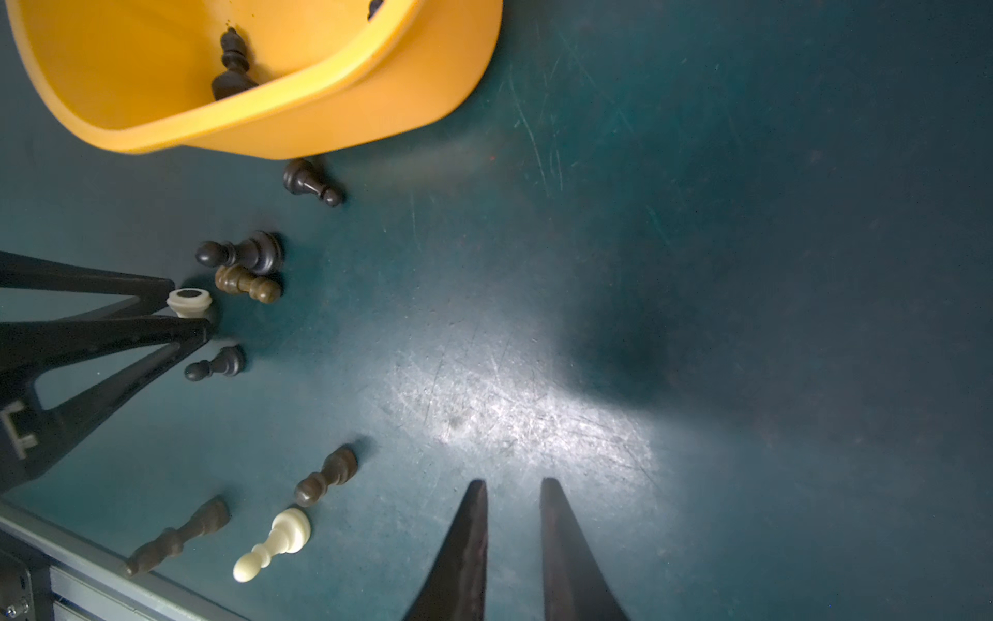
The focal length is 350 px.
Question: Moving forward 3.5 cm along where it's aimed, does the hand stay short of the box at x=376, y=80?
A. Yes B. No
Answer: A

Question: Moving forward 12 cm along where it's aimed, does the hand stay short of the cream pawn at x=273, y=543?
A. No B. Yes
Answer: A

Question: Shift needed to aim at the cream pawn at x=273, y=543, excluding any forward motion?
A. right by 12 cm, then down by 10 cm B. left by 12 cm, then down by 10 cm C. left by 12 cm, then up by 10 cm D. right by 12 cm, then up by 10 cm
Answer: B

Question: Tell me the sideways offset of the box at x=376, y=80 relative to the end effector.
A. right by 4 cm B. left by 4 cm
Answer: B

